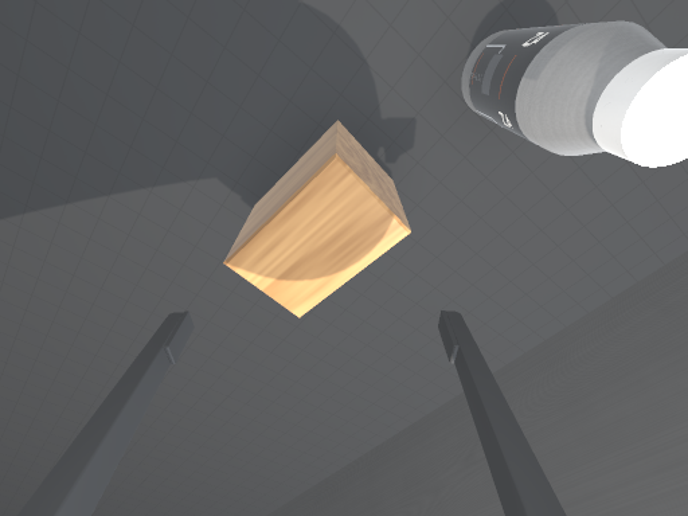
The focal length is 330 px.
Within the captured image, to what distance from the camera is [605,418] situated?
0.460 m

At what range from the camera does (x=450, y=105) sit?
0.205m

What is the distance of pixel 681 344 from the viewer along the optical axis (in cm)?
43.7

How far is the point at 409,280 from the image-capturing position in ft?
0.911

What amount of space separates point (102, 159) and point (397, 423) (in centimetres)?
38.3

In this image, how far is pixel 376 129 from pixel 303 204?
8.9 cm

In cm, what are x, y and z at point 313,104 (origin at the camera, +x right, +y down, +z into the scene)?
(-1.9, -9.5, 20.5)

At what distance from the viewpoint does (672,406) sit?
412 millimetres

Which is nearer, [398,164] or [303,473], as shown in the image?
[398,164]

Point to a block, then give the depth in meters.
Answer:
(320, 223), 0.163 meters

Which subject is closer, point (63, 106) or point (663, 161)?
point (663, 161)

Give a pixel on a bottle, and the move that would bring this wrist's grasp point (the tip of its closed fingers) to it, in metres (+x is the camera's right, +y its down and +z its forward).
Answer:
(585, 90), offset (0.087, -0.074, -0.004)

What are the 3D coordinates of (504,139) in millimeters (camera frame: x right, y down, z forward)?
(104, -77, 216)

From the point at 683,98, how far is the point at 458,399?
67.6 centimetres

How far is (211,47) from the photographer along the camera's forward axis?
18.9cm

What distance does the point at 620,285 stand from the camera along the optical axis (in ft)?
0.923

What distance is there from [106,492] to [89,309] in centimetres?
37.1

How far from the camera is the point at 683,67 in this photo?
86 millimetres
